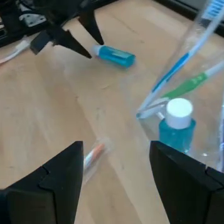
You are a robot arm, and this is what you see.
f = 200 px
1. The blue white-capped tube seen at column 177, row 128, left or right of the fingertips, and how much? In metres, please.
right by 0.065 metres
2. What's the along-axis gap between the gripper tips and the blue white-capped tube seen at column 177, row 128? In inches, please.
3.1 inches
